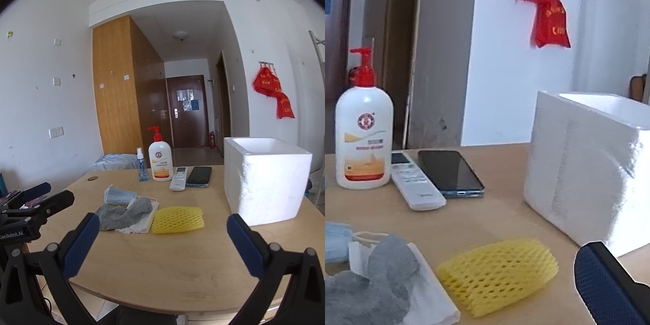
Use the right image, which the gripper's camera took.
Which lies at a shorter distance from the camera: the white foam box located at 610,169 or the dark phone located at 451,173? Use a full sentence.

Of the two, the white foam box located at 610,169 and the dark phone located at 451,173, the one nearest the camera is the white foam box.

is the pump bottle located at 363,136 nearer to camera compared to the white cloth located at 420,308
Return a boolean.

False

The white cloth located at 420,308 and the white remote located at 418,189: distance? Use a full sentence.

The direct distance between the white cloth located at 420,308 and the white remote located at 418,189 works out to 21.4 cm.

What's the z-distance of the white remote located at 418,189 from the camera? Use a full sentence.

From the viewpoint of this photo, the white remote located at 418,189 is 47.9 cm away.

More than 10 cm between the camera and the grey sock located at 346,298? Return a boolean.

True

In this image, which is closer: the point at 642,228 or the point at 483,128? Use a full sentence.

Comparing the point at 642,228 with the point at 483,128, the nearer to the camera is the point at 642,228.

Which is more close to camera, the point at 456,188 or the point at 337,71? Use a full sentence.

Of the point at 456,188 and the point at 337,71, the camera is closer to the point at 456,188.

